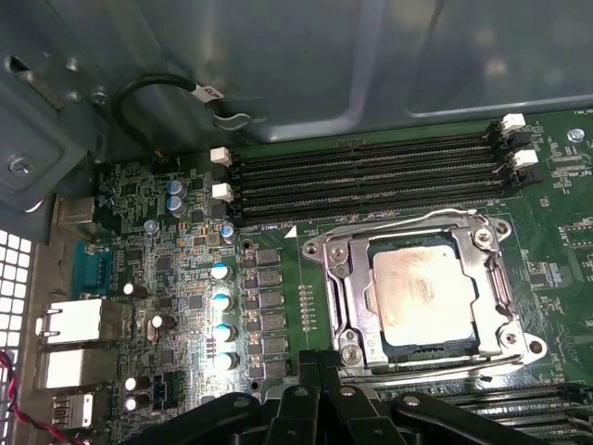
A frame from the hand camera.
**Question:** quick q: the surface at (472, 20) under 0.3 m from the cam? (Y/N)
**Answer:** Y

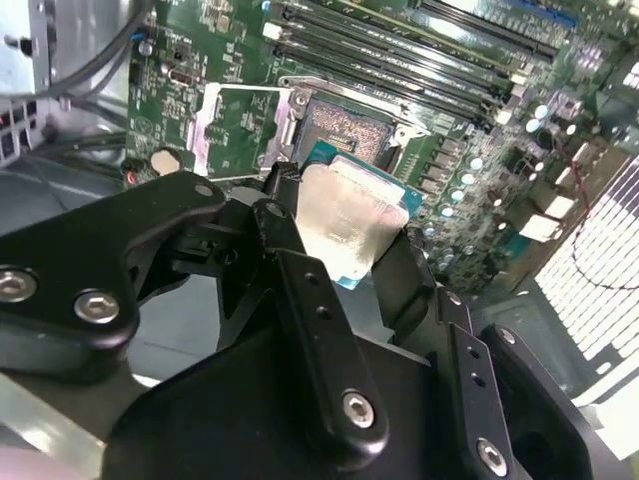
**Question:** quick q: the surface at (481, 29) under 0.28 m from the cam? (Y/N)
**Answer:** Y

